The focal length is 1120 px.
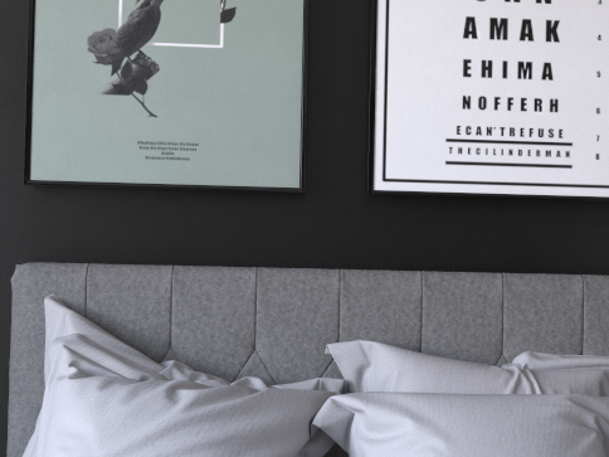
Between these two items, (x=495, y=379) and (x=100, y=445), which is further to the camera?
(x=495, y=379)

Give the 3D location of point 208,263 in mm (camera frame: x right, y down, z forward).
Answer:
(-277, 103, 3253)

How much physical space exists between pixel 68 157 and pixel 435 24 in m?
1.12

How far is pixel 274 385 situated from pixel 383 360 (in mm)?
295

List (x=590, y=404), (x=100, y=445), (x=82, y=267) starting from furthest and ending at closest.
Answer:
(x=82, y=267) > (x=590, y=404) > (x=100, y=445)

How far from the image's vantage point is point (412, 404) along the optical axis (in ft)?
8.70

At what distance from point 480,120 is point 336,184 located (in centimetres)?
46

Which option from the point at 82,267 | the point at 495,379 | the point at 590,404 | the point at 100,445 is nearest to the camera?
the point at 100,445

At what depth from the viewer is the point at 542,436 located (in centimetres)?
255

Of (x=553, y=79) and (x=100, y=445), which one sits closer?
(x=100, y=445)

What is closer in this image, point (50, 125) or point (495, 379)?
point (495, 379)

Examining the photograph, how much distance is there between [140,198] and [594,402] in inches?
55.5

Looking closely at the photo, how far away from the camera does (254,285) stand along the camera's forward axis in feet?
10.1

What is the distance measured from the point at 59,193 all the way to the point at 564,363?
151 cm

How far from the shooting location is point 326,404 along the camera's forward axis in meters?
2.74

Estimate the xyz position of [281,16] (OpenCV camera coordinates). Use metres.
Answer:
(-0.06, -0.61, 3.25)

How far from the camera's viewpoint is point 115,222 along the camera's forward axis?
326 centimetres

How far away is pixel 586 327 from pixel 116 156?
142cm

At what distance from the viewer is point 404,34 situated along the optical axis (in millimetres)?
3255

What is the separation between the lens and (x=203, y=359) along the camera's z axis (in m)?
3.06

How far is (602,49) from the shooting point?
3.26m

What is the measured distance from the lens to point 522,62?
326cm

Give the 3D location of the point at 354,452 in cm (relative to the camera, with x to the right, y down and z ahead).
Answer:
(12, 55, 270)
